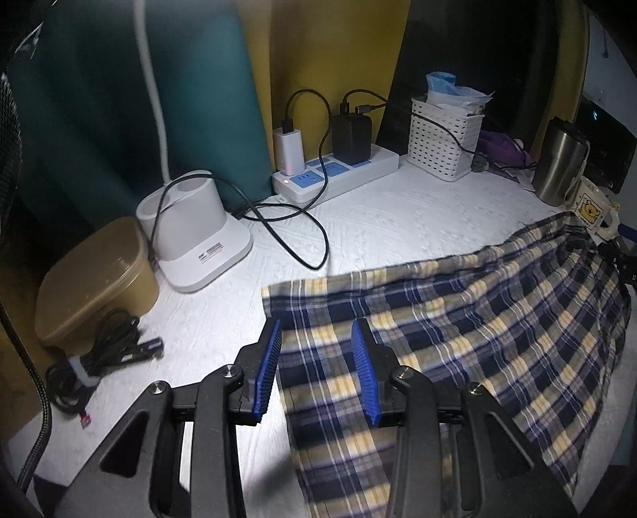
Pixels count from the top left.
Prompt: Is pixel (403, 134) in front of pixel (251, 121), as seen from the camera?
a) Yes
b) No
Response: b)

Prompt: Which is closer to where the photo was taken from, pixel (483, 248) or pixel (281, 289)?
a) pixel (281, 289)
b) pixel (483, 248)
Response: a)

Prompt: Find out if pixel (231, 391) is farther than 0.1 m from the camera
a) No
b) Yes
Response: a)

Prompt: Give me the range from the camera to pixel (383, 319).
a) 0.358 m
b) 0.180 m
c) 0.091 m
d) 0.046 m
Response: b)

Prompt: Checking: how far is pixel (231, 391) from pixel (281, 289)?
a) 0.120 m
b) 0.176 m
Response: a)

